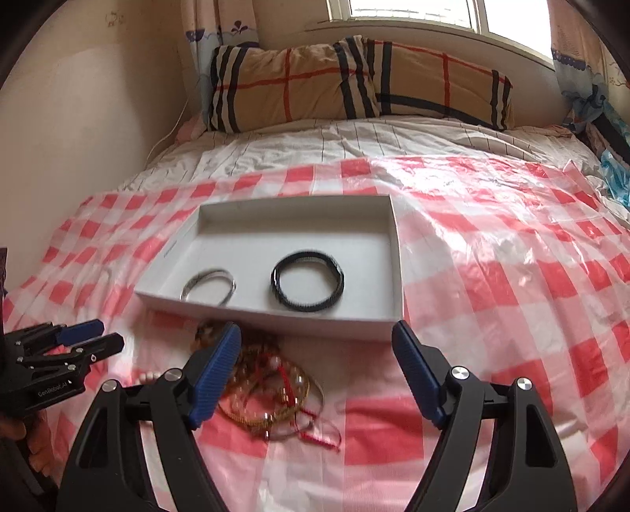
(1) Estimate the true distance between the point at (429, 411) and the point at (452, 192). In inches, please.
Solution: roughly 15.4 inches
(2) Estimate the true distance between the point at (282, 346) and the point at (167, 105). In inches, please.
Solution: roughly 48.2 inches
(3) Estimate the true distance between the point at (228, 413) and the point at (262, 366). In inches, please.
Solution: roughly 2.0 inches
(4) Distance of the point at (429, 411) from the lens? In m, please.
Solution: roughly 0.064 metres
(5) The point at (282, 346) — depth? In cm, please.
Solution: roughly 20.4 centimetres
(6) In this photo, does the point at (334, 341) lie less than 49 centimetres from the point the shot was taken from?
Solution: yes
